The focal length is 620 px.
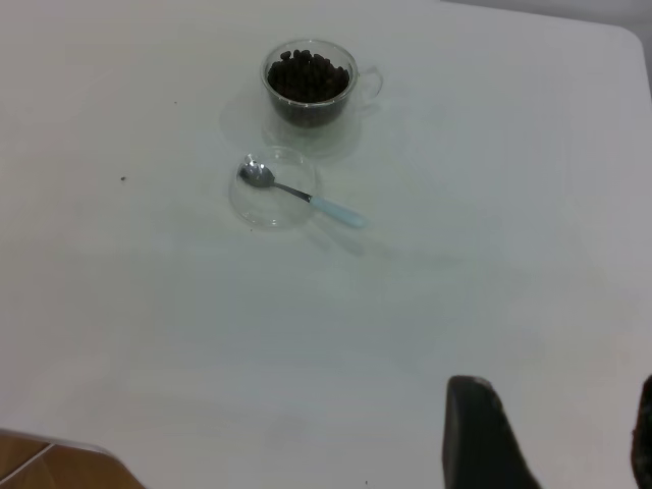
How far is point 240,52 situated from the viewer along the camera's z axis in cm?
67.8

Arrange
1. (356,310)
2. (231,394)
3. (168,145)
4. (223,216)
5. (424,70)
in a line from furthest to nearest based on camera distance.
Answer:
(424,70)
(168,145)
(223,216)
(356,310)
(231,394)

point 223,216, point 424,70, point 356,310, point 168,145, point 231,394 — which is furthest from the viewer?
point 424,70

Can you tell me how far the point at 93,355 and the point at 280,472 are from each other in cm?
17.2

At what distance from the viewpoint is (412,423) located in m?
0.47

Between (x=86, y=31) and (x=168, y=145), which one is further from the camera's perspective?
(x=86, y=31)

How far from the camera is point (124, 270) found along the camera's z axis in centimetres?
52.8

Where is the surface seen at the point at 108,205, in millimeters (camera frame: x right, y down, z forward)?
(-192, -41, 564)

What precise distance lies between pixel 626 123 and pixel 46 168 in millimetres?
572

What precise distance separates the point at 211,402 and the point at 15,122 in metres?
0.35

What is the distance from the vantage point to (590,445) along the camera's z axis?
46.1 centimetres

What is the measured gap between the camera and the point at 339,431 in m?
0.46

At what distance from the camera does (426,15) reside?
717 millimetres

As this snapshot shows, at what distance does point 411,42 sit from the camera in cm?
69.3

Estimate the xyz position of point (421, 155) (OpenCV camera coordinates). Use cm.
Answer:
(9.9, -9.3, 60.7)

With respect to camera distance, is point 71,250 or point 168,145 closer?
point 71,250

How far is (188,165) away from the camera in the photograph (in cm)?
59.1

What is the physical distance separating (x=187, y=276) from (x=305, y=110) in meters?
0.18

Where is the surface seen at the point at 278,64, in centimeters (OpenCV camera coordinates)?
(-3.8, -17.0, 57.0)

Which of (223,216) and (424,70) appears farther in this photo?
(424,70)

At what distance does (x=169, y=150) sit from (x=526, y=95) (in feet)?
1.22

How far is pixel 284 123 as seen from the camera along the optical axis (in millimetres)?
610

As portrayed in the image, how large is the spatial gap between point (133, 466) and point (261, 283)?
0.559 ft
